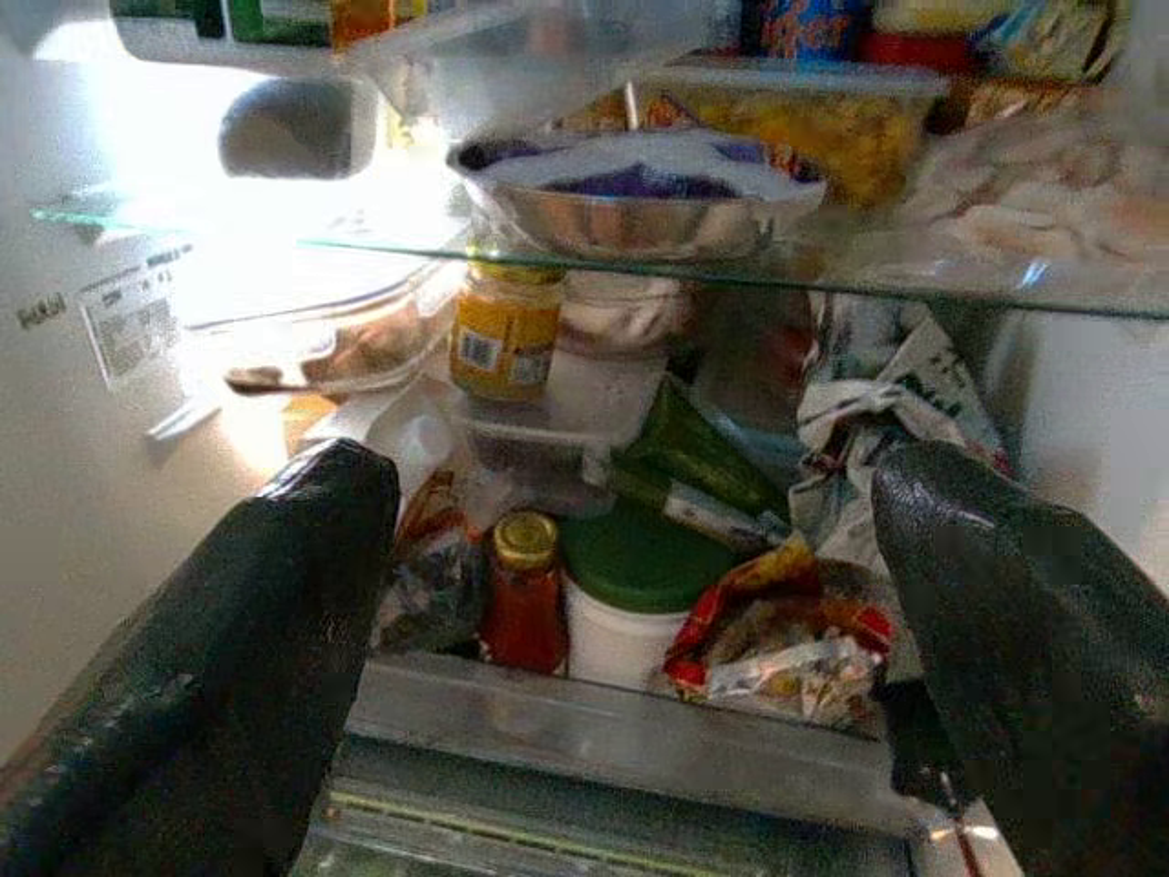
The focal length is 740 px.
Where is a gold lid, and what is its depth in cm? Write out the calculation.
Position in the image: (525, 534)
Endpoints: (494, 540), (556, 540)
Size in pixels = 556 - 494 = 62 px
Physical size ≈ 3.5 cm
Distance = focal length · physical size / size in pixels = 740 · 3.5 / 62 = 41.8 cm
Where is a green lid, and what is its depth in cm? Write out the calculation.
Position in the image: (631, 558)
Endpoints: (564, 524), (701, 593)
Size in pixels = √((701 - 564)² + (593 - 524)²) = 153 px
Physical size ≈ 8.6 cm
Distance = focal length · physical size / size in pixels = 740 · 8.6 / 153 = 41.6 cm
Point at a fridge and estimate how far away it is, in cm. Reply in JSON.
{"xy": [477, 768], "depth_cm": 49.2}
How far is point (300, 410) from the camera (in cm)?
44.8
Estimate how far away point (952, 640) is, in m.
0.082
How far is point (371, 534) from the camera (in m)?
0.090
